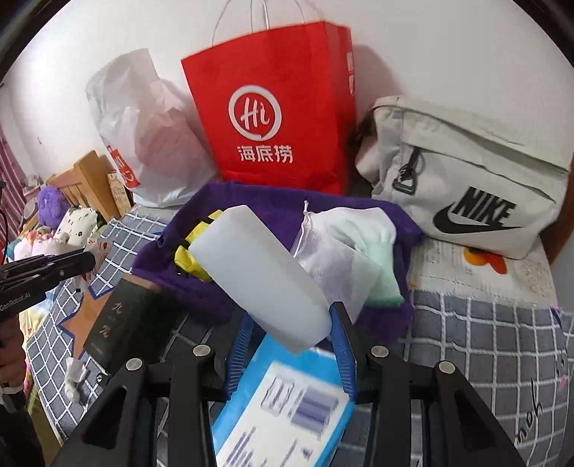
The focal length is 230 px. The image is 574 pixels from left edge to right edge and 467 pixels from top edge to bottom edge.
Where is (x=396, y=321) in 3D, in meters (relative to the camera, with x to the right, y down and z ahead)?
(0.098, 0.077, 0.179)

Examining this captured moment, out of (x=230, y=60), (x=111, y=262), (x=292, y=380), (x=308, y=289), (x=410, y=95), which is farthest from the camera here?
(x=111, y=262)

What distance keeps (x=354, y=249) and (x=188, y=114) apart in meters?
0.455

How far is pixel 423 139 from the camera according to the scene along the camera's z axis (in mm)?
225

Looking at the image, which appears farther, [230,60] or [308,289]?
[230,60]

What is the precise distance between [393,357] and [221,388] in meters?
0.060

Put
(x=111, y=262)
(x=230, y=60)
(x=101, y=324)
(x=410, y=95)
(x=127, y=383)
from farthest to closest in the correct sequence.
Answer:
1. (x=111, y=262)
2. (x=410, y=95)
3. (x=230, y=60)
4. (x=101, y=324)
5. (x=127, y=383)

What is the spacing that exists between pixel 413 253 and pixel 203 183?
0.376m

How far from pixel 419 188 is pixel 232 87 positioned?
28.3 centimetres

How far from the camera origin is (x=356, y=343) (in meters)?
0.077

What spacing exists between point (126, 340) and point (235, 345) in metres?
0.194

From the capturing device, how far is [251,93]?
268mm

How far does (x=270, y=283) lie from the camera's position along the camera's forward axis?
0.101 m

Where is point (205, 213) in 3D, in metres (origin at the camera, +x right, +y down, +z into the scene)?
(-0.140, -0.035, 0.381)

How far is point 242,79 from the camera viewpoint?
256 millimetres

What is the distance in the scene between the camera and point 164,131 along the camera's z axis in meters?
0.339

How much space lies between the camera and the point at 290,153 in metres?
0.314

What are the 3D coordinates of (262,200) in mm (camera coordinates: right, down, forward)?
(-39, -52, 367)

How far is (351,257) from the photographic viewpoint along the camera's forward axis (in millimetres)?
216

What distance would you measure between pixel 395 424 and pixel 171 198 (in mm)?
457

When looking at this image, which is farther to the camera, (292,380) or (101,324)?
(101,324)

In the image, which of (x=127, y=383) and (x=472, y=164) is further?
(x=472, y=164)

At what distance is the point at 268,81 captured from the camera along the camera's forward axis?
247 millimetres
